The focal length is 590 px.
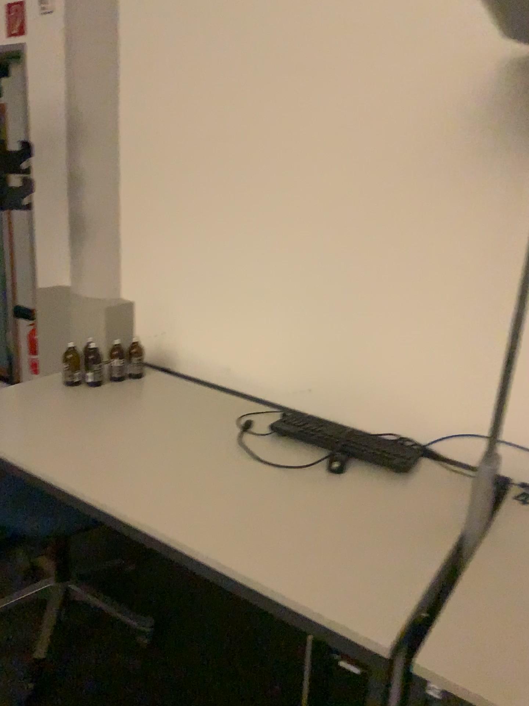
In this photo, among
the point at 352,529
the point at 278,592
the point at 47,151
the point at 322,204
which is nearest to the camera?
the point at 278,592

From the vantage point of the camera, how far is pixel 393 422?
196cm

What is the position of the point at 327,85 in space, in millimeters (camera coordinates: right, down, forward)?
(204, -821, 1852)

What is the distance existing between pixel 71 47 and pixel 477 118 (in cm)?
170

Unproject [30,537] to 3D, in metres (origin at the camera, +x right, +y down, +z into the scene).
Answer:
(-0.70, 0.58, 1.76)

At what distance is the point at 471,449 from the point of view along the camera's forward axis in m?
1.83

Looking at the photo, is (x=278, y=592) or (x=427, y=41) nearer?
(x=278, y=592)

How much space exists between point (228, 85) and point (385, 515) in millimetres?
1524

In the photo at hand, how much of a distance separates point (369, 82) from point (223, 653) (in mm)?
1877

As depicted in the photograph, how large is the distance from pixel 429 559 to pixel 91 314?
5.75 ft

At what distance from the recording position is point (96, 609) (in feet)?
6.73

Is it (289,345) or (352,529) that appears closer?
(352,529)

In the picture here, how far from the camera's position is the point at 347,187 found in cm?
188

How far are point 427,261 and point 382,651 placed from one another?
1123mm

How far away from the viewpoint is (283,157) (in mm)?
1991

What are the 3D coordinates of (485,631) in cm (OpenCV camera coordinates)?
(42, 54, 111)

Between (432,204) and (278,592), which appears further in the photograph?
(432,204)

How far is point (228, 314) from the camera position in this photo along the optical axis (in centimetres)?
226

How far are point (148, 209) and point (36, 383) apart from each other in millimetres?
820

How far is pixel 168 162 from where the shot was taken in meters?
2.28

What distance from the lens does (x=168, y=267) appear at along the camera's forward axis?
239 cm

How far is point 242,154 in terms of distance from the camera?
2.08 metres

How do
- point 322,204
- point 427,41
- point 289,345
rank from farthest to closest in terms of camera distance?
point 289,345
point 322,204
point 427,41
